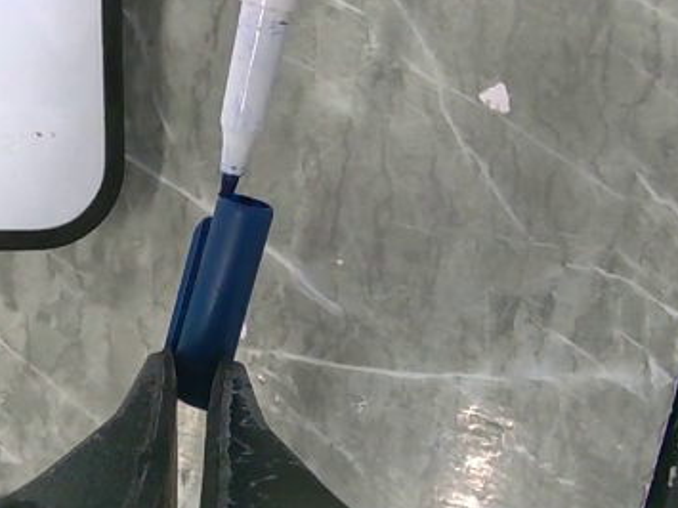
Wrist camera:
Query: Tell me the distance from the viewpoint to point column 474, row 92. [mm]
Result: About 239mm.
Query: Estimate how far from the lens point column 314, row 172 is. [mm]
Result: About 239mm.
Query: Looking at this photo, what's the depth of point column 466, row 75 in mm?
Result: About 239mm.
Query: What's the distance from my viewpoint to point column 113, row 170 in mm?
Result: About 212mm.
